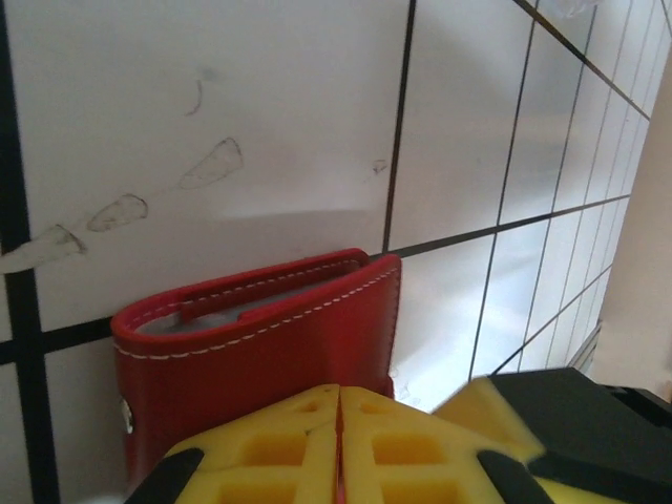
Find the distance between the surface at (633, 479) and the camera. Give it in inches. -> ~2.9 inches.
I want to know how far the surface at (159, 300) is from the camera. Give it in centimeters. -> ~8.1 centimeters.
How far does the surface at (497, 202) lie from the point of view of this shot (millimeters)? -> ~205 millimeters.
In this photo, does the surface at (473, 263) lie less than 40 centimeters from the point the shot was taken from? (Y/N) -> Y.
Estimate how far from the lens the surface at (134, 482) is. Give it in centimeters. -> ~8.1 centimeters.
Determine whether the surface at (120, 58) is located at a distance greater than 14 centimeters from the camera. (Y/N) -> N.
